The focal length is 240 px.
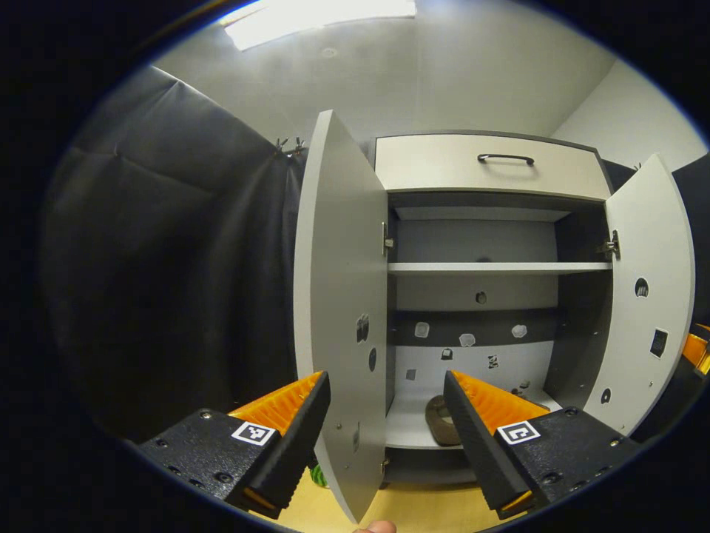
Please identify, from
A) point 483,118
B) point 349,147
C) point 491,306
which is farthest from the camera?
point 483,118

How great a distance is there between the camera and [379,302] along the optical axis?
383 millimetres

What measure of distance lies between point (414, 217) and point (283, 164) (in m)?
0.76

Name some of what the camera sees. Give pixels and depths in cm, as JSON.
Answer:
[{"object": "grey shoe cabinet", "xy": [491, 159], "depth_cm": 37.5}]

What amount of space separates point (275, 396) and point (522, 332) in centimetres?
69.6

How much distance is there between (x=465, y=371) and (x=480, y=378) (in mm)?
60

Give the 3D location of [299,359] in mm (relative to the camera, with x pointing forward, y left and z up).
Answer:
(168, 45, -81)

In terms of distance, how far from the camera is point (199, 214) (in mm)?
543

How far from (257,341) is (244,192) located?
58.2 centimetres

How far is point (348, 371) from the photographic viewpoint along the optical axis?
0.23 m

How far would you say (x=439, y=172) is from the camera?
41.2cm

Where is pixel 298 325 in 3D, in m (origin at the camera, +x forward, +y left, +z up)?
(0.172, 0.044, -0.050)

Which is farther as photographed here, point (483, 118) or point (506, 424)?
point (483, 118)

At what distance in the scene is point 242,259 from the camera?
2.365 ft

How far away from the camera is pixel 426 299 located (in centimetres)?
65.4

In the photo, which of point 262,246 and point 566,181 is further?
point 262,246

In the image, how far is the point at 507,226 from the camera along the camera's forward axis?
597mm

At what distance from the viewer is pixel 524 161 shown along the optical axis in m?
0.35
